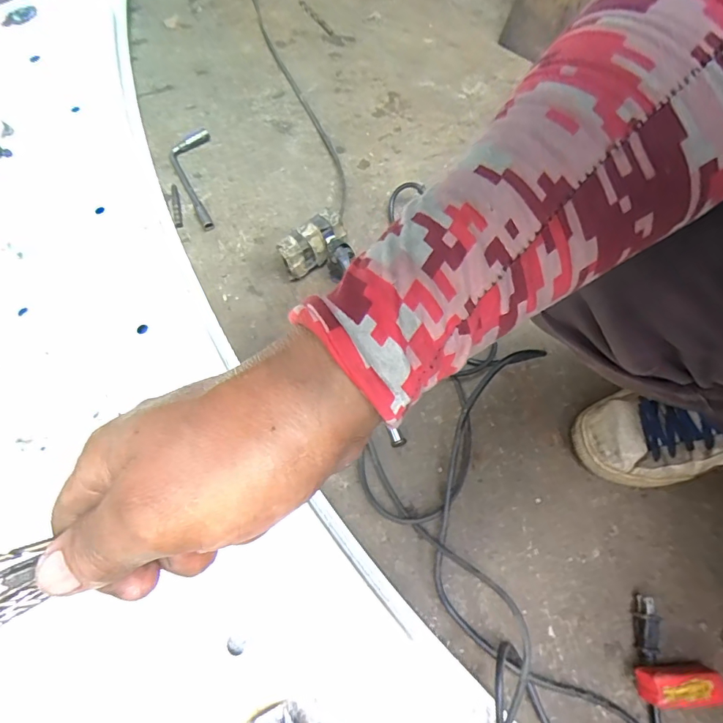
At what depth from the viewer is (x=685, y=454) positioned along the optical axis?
45.8cm

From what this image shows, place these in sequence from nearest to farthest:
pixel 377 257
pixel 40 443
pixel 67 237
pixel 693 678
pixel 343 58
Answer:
pixel 377 257
pixel 693 678
pixel 40 443
pixel 67 237
pixel 343 58

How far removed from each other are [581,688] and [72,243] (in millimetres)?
771

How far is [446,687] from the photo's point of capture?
1.330 feet

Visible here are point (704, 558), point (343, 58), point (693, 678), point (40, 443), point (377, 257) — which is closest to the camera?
point (377, 257)

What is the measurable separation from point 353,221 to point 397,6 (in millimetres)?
474

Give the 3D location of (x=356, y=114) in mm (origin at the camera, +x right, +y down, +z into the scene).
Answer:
(-7, -389, 720)

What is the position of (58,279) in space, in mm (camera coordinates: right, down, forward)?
(-387, -104, 583)

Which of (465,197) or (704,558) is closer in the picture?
(465,197)

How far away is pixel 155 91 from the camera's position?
31.46 inches

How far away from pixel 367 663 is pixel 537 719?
0.165 metres

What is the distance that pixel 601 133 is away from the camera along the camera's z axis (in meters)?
0.148

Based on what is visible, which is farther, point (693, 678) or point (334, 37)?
point (334, 37)

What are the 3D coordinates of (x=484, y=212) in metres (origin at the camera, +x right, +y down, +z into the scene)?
(0.040, -0.048, 0.148)

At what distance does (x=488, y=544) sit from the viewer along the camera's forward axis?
0.473 metres

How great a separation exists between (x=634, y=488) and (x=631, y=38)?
0.465 metres

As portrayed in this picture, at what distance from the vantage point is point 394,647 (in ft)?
1.364

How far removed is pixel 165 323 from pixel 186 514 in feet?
1.586

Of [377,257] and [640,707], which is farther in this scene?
[640,707]

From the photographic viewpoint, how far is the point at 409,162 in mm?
686

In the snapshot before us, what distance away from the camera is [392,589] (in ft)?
1.454

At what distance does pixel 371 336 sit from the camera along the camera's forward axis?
0.454ft

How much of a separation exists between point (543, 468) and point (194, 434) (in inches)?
18.03
